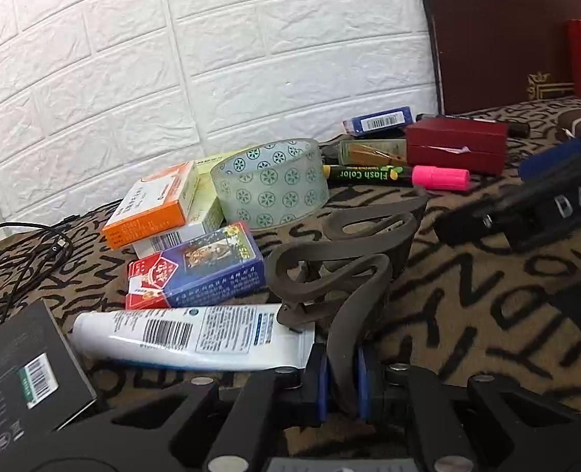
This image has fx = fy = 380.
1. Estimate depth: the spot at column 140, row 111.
42.5 centimeters
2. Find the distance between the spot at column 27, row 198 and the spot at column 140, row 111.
19.8 centimeters
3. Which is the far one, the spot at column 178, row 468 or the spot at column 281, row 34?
the spot at column 281, row 34
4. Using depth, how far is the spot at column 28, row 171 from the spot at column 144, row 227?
28.1 centimeters
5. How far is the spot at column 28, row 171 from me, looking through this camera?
41.8 centimeters
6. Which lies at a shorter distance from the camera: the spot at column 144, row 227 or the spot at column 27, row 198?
the spot at column 144, row 227
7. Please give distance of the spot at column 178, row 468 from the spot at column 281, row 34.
45.6 centimeters
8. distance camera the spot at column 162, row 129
44.0 centimeters
